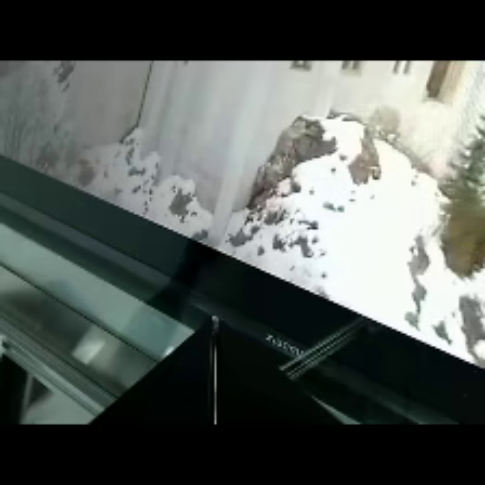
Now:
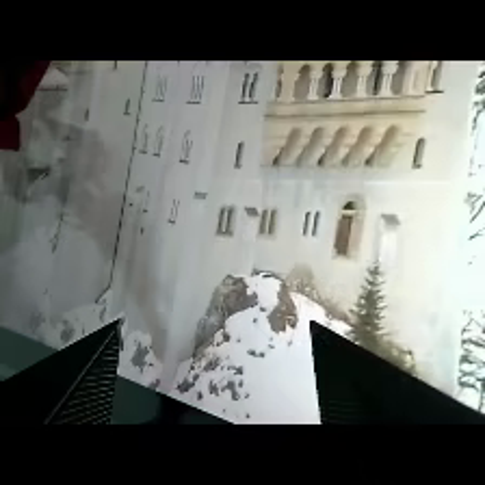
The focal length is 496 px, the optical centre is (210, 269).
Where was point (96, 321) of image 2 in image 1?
[122, 163]
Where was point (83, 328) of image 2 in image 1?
[105, 170]
